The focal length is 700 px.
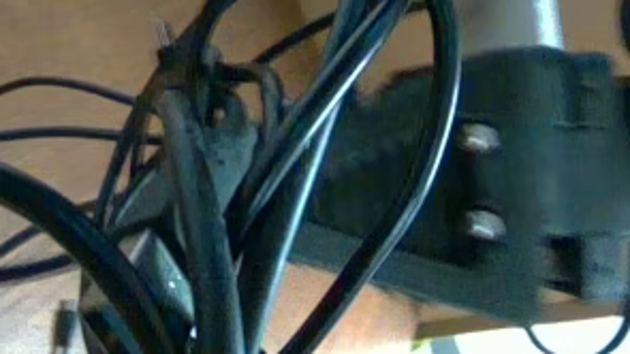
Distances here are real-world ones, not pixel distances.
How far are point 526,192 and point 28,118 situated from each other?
344mm

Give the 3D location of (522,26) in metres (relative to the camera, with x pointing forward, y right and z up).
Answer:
(0.209, 0.060, 0.044)

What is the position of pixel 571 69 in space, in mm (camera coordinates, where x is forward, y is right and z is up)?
(180, 63, 27)

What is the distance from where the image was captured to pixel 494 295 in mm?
173

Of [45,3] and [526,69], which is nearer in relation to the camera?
[526,69]

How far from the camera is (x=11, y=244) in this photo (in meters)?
0.382

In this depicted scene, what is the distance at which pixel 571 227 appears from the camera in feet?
0.595

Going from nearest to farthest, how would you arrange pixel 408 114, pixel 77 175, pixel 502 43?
pixel 408 114 < pixel 502 43 < pixel 77 175

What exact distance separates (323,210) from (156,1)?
48.9cm

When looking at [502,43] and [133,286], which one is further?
[502,43]

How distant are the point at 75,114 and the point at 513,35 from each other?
0.343 m

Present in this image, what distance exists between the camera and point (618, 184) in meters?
0.193

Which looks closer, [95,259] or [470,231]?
[95,259]

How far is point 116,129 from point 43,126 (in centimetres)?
7.5

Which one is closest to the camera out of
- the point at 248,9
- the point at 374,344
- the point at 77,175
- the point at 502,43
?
the point at 502,43

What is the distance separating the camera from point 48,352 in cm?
39.0

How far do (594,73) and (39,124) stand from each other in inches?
13.84

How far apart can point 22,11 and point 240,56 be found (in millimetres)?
309

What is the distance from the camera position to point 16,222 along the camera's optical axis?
15.47 inches

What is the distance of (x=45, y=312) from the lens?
397 mm

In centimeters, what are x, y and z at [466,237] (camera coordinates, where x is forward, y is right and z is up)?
(17.5, 3.6, -1.4)

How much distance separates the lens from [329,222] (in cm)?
17.0

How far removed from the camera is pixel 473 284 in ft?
0.568
